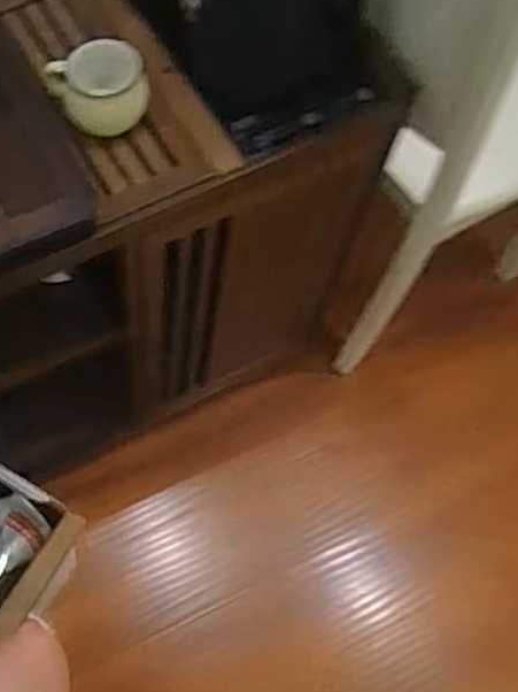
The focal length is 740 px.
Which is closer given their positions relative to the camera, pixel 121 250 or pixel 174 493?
pixel 121 250

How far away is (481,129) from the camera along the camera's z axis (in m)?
1.108

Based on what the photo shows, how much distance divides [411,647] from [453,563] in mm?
184

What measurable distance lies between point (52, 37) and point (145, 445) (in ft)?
2.359

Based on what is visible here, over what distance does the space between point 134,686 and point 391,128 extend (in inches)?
37.44

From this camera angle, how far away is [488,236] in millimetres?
1669

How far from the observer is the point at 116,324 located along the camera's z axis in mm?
1003

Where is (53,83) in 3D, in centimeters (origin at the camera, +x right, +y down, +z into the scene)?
(-24.5, -30.2, 90.1)

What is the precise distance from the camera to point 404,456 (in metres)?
1.462

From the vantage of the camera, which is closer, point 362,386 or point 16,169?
point 16,169

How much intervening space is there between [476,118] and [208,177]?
1.298ft

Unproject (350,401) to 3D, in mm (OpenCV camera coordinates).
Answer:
(171, 116, 1483)

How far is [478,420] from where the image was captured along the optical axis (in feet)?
5.039

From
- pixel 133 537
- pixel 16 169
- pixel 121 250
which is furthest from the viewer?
pixel 133 537

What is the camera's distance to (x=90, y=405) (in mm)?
1210

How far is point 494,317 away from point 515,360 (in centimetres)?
24.9

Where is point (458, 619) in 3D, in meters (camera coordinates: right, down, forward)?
(0.359, 0.501, 1.361)

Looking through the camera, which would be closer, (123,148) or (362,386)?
(123,148)

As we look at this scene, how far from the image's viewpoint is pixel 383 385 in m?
1.501

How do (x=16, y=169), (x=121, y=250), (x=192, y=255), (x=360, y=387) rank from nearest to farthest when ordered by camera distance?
(x=16, y=169), (x=121, y=250), (x=192, y=255), (x=360, y=387)

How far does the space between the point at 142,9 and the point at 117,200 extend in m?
0.273

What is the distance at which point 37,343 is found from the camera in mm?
996

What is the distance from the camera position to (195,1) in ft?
2.970
